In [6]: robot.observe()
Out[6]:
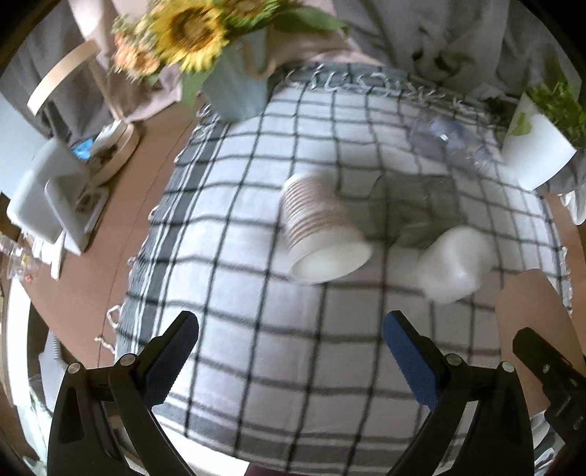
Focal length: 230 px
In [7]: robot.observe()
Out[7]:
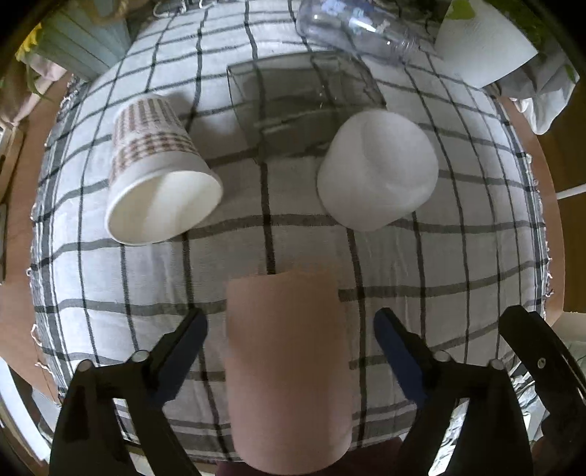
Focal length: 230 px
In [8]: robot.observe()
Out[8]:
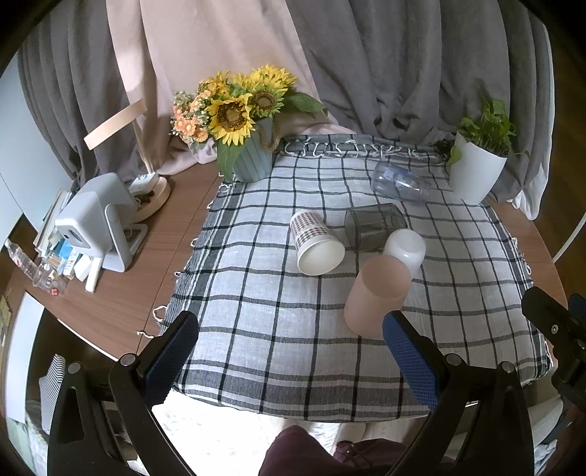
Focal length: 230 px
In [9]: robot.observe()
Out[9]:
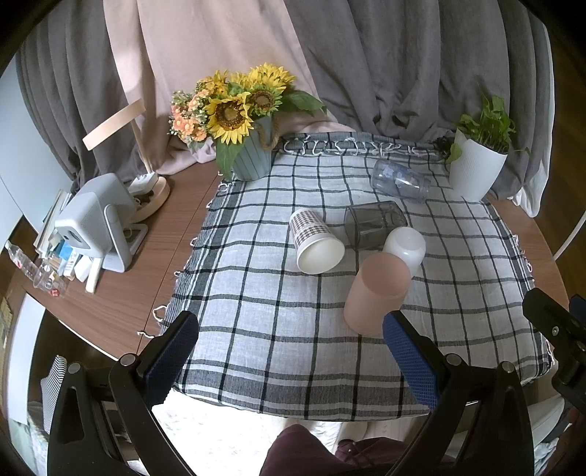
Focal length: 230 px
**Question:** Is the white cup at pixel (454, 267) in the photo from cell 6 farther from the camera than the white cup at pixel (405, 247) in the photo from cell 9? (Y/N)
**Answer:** N

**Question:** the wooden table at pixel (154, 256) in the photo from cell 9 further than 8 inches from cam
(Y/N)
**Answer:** Y

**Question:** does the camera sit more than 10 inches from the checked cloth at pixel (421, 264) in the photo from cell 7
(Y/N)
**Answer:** N

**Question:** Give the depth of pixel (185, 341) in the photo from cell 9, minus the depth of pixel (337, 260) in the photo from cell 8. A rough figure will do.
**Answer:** -10 inches

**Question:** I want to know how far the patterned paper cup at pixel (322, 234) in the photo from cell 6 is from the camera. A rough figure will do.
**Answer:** about 7 inches

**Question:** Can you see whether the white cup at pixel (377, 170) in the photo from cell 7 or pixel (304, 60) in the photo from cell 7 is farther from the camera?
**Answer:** pixel (304, 60) in the photo from cell 7

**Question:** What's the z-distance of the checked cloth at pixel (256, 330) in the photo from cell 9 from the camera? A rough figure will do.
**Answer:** about 12 inches

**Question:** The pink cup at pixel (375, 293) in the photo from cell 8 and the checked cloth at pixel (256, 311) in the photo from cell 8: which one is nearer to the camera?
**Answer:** the pink cup

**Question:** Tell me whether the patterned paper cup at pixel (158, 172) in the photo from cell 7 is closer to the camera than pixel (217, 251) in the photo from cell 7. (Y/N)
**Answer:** Y

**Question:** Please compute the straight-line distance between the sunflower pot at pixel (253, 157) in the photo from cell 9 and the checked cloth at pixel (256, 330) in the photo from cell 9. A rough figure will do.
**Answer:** about 14 inches

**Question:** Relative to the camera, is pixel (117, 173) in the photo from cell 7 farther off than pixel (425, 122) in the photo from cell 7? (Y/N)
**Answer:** N

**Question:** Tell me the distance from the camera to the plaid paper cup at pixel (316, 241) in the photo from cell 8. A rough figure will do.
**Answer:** about 12 inches

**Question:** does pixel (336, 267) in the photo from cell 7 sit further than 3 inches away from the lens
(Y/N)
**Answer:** Y

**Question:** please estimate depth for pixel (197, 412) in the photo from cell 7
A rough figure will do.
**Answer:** about 5 inches

